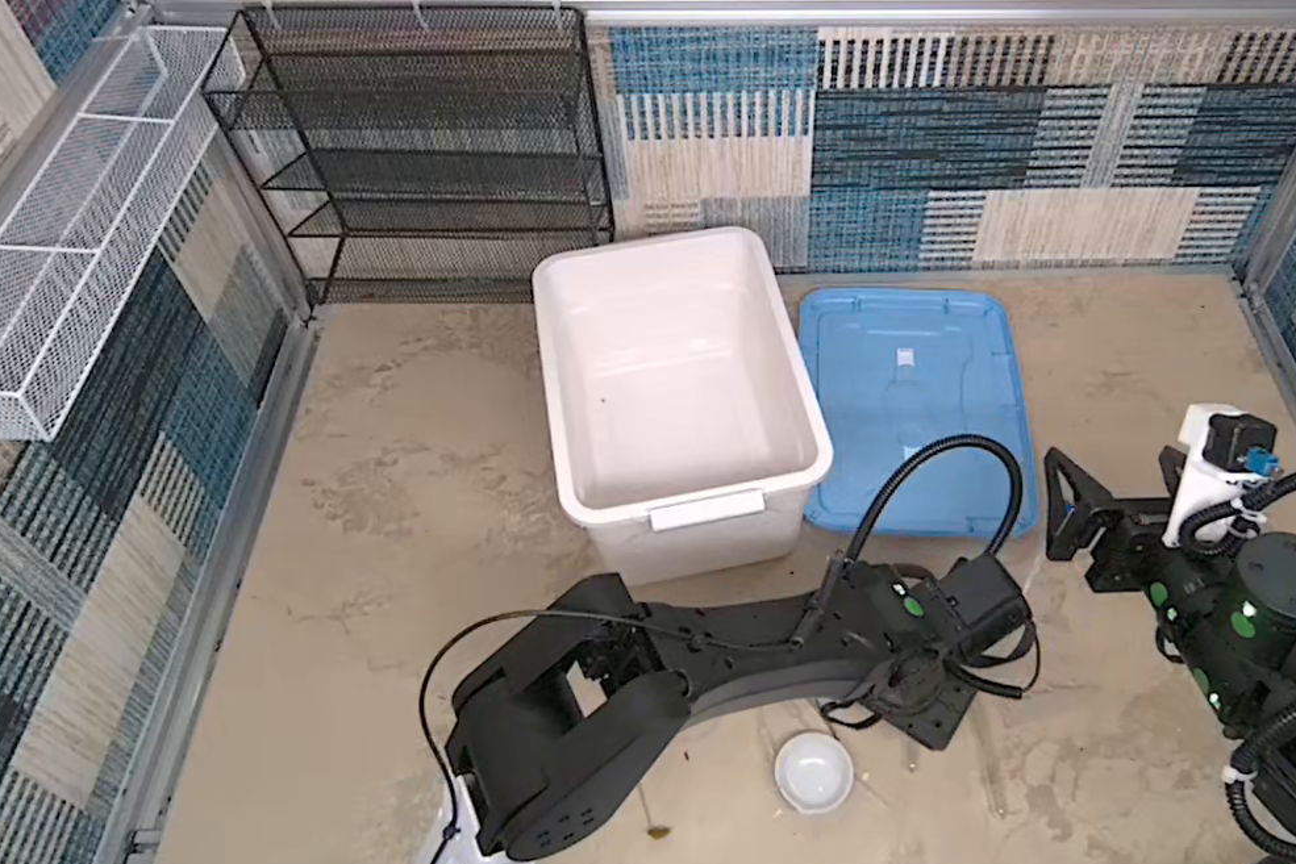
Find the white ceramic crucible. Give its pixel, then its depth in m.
(813, 771), 0.844 m
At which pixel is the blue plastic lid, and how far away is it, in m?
(883, 375), 1.139 m
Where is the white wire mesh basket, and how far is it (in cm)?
(133, 128), 89.7 cm
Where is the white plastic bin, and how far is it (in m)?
(688, 439), 1.070 m
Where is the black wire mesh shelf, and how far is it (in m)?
(399, 154), 1.123 m
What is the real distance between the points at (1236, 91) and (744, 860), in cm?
93.6
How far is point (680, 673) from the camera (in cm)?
51.1
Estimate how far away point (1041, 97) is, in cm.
110.9
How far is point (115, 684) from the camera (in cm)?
88.4
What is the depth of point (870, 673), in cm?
61.8
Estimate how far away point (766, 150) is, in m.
1.143
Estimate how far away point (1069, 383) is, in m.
1.144
